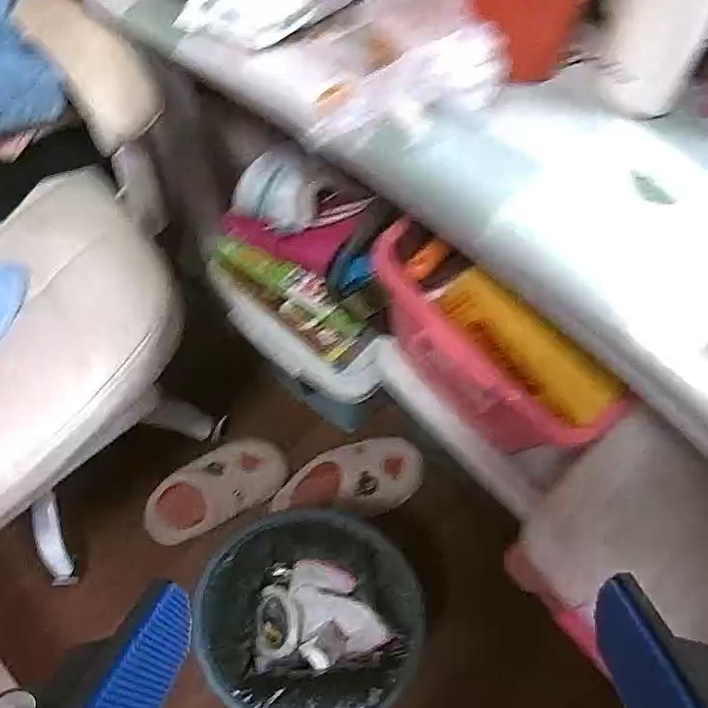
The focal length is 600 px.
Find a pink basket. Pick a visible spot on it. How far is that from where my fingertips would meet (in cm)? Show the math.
Where the fingertips would meet: at (390, 582), depth ≈ 13.1 cm
Pink basket: at (500, 408), depth ≈ 54.8 cm
Forward = object depth − fingertip depth = 54.8 − 13.1 = 41.7 cm
Right of the fingertips ≈ 10.1 cm
Down from the fingertips ≈ -5.1 cm
Straight-line distance = √(forward² + right² + down²) = √(41.7² + 10.1² + (-5.1)²) = 43.2 cm
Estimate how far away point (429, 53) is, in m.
0.305
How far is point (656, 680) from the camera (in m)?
0.084
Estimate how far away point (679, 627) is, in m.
0.449
